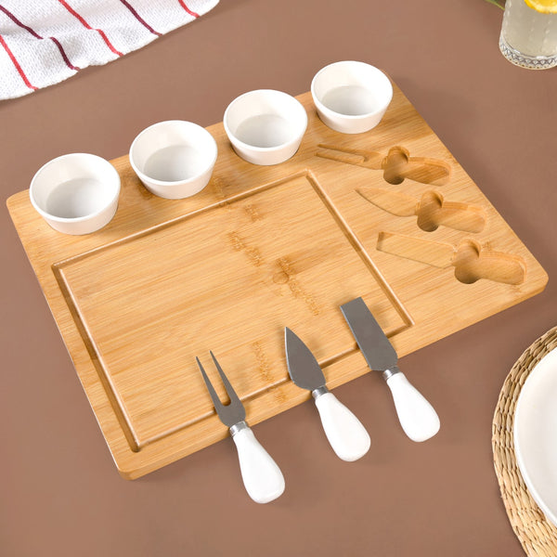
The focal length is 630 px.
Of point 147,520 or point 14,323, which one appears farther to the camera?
point 14,323

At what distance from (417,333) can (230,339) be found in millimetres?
204

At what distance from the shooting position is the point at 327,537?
0.61 m

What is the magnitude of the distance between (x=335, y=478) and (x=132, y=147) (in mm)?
448

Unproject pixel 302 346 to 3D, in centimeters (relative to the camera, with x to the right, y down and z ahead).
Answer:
(3, 7, 67)

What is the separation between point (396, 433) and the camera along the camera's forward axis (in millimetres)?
655

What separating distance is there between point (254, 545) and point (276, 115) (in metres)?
0.52

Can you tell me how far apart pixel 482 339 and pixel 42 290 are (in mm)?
514

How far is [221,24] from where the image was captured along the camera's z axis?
3.38 feet

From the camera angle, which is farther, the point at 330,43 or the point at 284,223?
the point at 330,43

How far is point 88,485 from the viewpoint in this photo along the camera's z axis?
64 centimetres

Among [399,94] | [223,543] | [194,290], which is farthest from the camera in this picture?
[399,94]

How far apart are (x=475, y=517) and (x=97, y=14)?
914 millimetres

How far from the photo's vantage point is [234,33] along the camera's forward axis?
1018 millimetres

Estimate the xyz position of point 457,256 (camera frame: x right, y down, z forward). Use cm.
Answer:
(21, -3, 75)

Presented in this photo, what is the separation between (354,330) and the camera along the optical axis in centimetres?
68

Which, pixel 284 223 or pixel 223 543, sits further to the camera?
pixel 284 223

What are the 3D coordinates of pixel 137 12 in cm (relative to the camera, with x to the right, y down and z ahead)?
(-23, -43, 102)

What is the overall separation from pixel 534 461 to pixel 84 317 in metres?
0.49

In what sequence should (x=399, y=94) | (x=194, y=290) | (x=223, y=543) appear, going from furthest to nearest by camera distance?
1. (x=399, y=94)
2. (x=194, y=290)
3. (x=223, y=543)

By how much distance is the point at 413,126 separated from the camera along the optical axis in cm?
84

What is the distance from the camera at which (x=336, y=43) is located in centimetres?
100

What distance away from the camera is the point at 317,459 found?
643 millimetres
